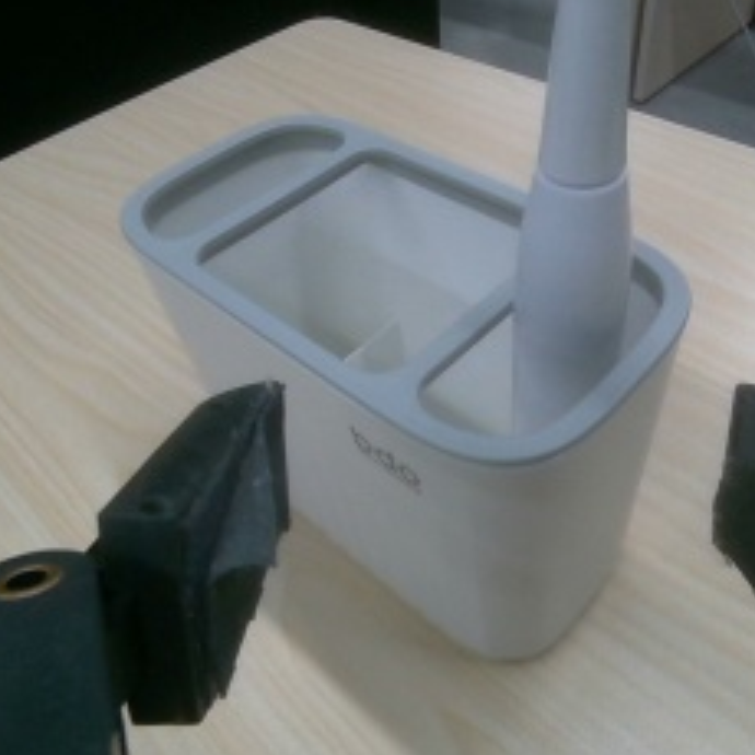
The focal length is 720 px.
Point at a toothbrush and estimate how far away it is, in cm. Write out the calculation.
Pixel: (576, 224)
Opposite edges: (527, 205), (628, 215)
Apparent size = sqrt((628 - 527)**2 + (215 - 205)**2) = 101 px
Real size ~ 1.8 cm
Depth = focal length * real size / apparent size = 720 * 1.8 / 101 = 12.8 cm
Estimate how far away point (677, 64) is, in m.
1.892
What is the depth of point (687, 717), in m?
0.207
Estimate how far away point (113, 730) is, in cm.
4.9
